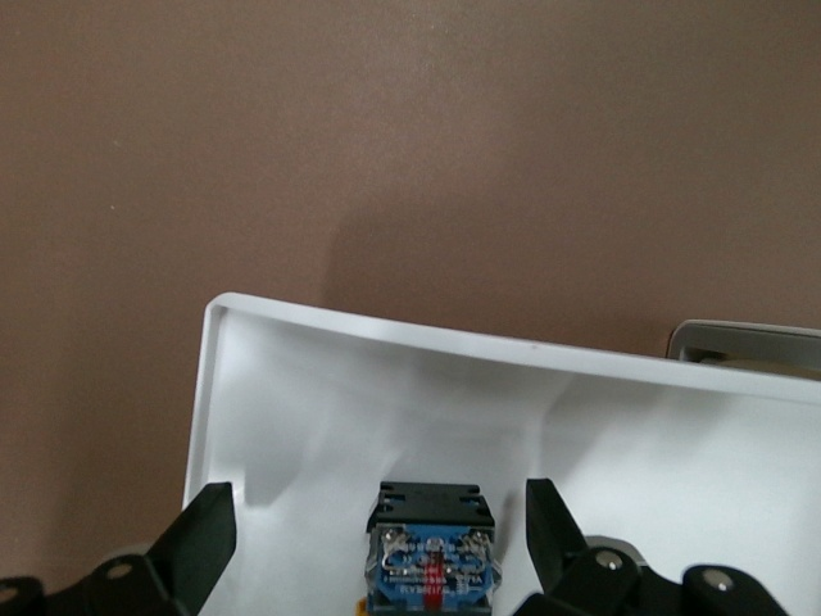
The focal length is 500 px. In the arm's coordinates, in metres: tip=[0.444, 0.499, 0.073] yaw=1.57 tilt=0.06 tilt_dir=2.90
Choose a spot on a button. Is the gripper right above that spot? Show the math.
Button: pixel (432, 546)
Spot straight below the gripper: (380, 490)
Offset right in the picture ≈ 0.015 m
Offset up in the picture ≈ -0.003 m
Picture right, in the arm's axes = (cos(yaw), sin(yaw)) = (cos(1.57), sin(1.57)) = (0.001, 1.000)
Picture up, in the arm's axes = (-sin(yaw), cos(yaw)) = (-1.000, 0.001)
Move = offset right × picture right + offset up × picture up = 0.015 × (0.001, 1.000) + (-0.003) × (-1.000, 0.001) = (0.003, 0.015) m
Goal = tip + move = (0.444, 0.499) + (0.003, 0.015) = (0.447, 0.514) m
Length of the move = √(0.003² + 0.015²) = 0.015 m
Lined up (within 0.02 m)? 0.015 < 0.02, so yes
